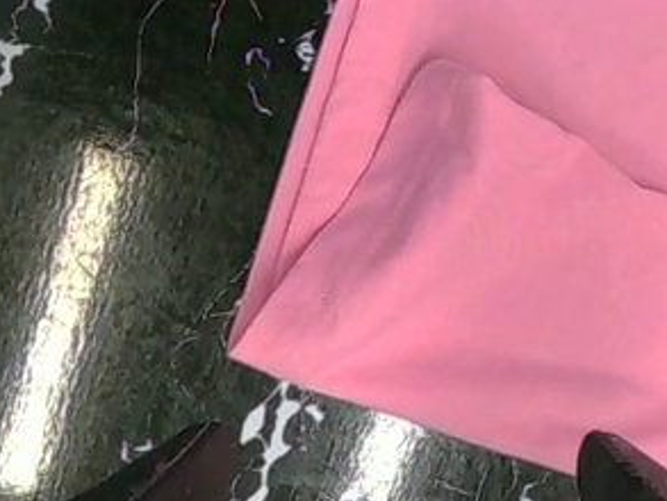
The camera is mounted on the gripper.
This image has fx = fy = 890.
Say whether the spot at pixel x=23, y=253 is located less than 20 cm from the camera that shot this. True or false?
false
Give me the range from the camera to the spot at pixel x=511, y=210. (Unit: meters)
It's about 0.320 m away.
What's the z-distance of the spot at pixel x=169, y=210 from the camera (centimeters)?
That's 32.1 cm.
